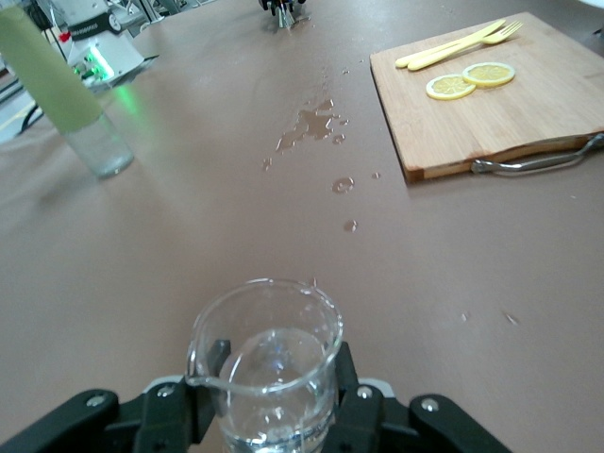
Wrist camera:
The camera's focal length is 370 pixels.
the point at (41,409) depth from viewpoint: 29.6 centimeters
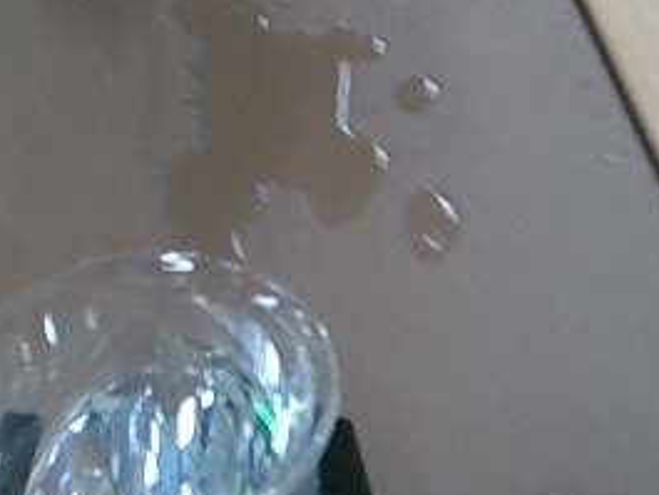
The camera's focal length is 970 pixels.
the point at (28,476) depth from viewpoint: 15.9 centimeters
